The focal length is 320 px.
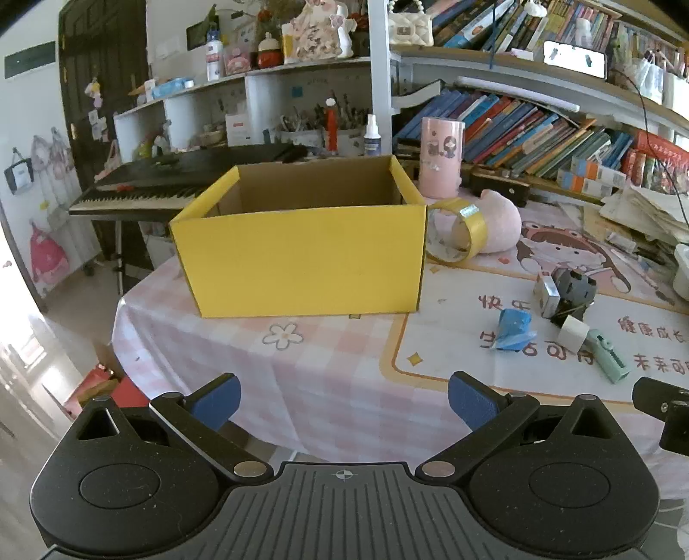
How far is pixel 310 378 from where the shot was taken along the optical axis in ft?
0.945

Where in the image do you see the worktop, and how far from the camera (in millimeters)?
[327,370], 283 millimeters

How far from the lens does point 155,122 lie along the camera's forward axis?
1.166 m

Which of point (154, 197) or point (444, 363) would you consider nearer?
point (444, 363)

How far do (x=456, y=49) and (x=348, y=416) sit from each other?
2.455ft

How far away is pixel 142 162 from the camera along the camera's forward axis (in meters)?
1.014

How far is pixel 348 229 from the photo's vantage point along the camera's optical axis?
0.924 ft

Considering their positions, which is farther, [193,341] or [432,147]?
[432,147]

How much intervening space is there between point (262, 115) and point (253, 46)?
0.796 ft

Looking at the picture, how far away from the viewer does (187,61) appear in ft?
3.261

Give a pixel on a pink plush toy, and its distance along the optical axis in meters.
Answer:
(502, 225), 0.398 meters

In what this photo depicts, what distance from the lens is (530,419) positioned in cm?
7.6

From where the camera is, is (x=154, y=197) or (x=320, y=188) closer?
(x=320, y=188)

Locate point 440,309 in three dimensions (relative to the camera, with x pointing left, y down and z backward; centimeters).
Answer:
(-10.4, 1.3, -34.4)

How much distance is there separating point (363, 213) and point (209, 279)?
0.563ft

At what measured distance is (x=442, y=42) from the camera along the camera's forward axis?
1.851 feet

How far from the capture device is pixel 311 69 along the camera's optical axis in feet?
2.739

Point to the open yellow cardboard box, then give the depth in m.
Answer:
[301, 254], 0.297 m

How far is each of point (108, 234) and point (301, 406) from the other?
8.171ft

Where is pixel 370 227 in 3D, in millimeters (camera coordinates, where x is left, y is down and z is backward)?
(-22, -62, -280)
